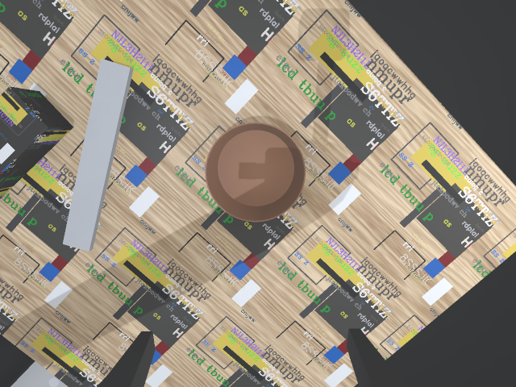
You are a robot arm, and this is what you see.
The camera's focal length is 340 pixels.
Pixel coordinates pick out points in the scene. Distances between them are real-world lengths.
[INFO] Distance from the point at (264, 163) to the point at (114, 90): 0.19 m
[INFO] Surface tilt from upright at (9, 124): 90 degrees
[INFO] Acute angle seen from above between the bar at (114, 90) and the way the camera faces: 14 degrees
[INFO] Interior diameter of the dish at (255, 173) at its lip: 0.11 m
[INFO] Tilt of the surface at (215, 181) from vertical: 12 degrees
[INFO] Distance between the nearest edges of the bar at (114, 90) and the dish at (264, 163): 0.12 m
